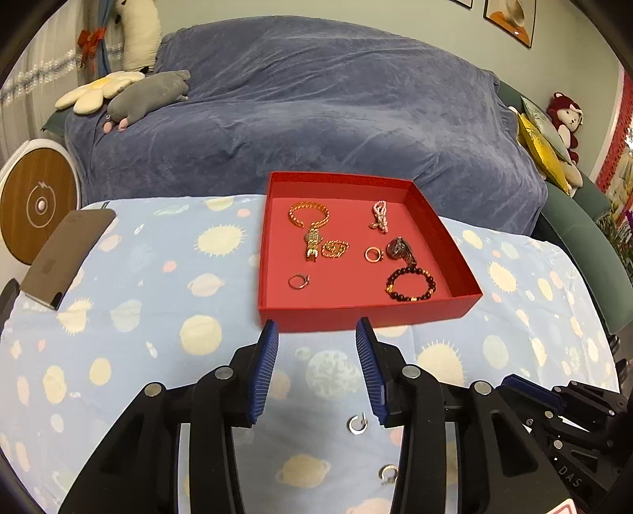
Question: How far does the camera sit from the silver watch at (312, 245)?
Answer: 31 centimetres.

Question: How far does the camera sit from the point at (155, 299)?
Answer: 24 centimetres.

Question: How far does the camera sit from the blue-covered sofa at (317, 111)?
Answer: 76 centimetres.

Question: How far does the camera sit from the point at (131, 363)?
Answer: 18 centimetres.

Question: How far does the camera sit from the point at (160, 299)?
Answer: 24 centimetres.

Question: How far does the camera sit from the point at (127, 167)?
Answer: 66 centimetres.

